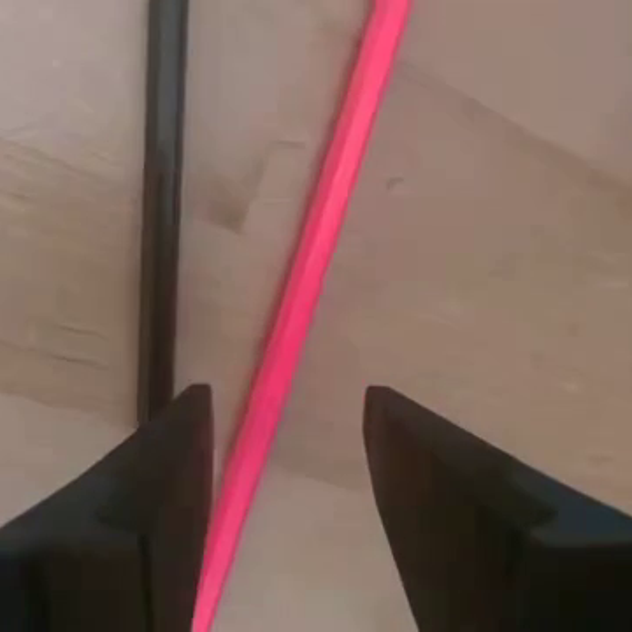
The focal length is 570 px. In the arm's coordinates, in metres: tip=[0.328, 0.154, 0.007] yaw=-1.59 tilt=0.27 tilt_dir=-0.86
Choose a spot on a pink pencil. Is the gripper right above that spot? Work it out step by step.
Pink pencil: at (323, 222)
Going straight down, the gripper lands at: (281, 386)
Error right in the picture ≈ 0.009 m
Error up in the picture ≈ 0.036 m
Picture right, in the arm's axes = (cos(yaw), sin(yaw)) = (cos(-1.59), sin(-1.59)) = (-0.019, -1.000)
Picture up, in the arm's axes = (-sin(yaw), cos(yaw)) = (1.000, -0.019)
Move = error right · picture right + error up · picture up = 0.009 · (-0.019, -1.000) + 0.036 · (1.000, -0.019) = (0.036, -0.010) m
New position = tip + move = (0.328, 0.154) + (0.036, -0.010) = (0.364, 0.144) m
Length of the move = √(0.036² + (-0.010)²) = 0.037 m
Lined up (within 0.02 m)? 0.037 ≥ 0.02, so no
